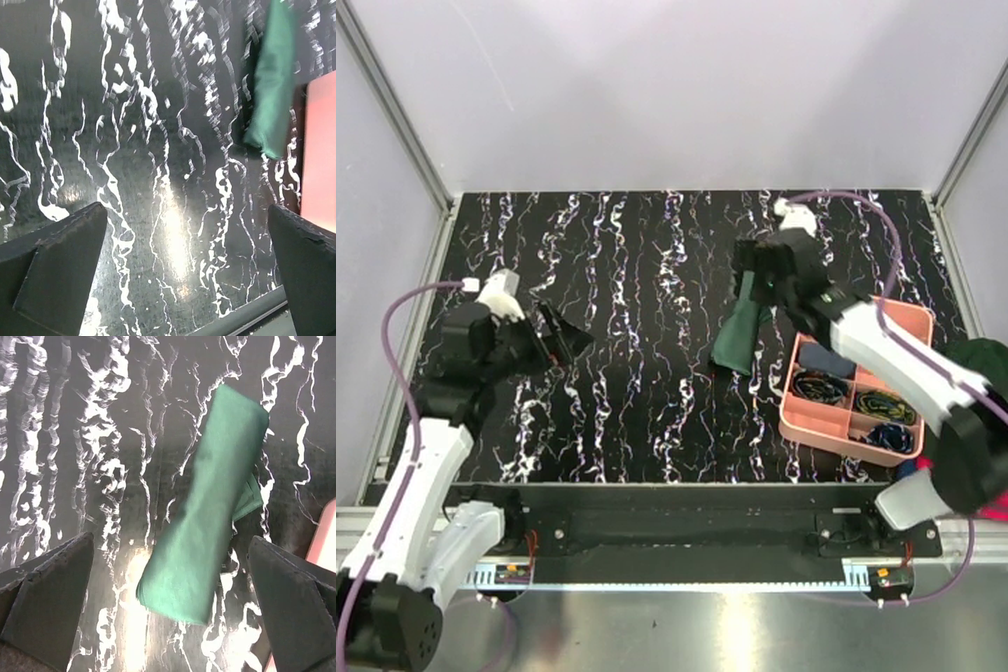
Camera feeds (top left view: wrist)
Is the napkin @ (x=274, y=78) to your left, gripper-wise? No.
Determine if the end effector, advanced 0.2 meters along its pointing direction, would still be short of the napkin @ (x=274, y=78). Yes.
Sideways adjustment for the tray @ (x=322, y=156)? Right: 22.4 centimeters.
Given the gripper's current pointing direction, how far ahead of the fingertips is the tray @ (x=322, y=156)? 24.7 centimeters.
